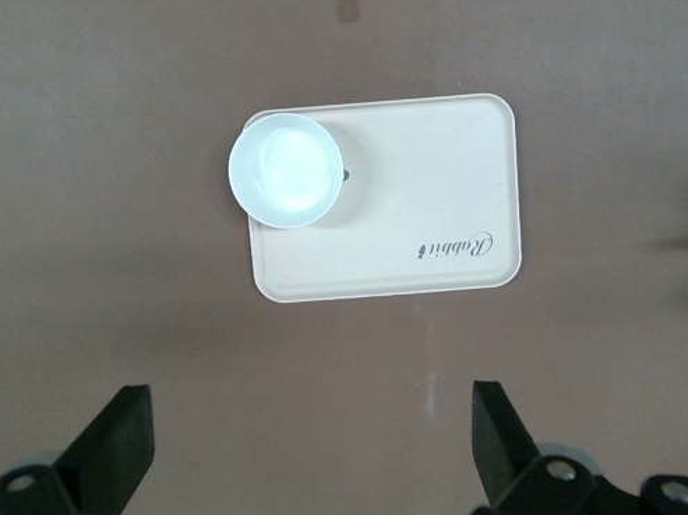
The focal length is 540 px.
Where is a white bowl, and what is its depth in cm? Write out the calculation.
Position in the image: (286, 169)
Opposite edges: (286, 113), (286, 228)
Size in pixels = 228 - 113 = 115 px
True size: about 12.0 cm
Depth = focal length * true size / size in pixels = 540 * 12.0 / 115 = 56.3 cm
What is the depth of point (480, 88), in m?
0.603
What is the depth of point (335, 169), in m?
0.568
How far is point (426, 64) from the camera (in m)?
0.601
